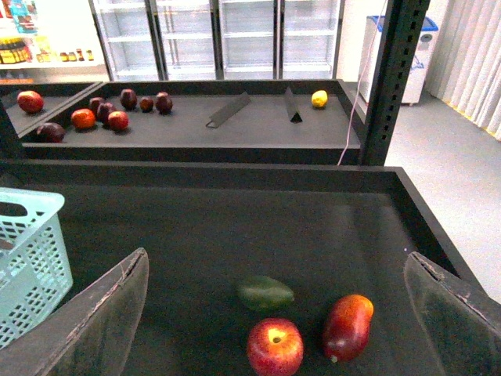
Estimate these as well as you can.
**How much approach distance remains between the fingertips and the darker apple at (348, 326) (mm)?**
~224 millimetres

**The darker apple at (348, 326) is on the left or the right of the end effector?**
right

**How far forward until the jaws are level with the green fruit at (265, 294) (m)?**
~0.288 metres

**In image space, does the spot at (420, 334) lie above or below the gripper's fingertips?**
below

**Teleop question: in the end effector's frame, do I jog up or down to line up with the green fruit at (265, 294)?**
down

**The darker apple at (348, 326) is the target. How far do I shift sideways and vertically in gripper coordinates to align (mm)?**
137 millimetres right, 335 millimetres down

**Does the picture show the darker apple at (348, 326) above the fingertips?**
no

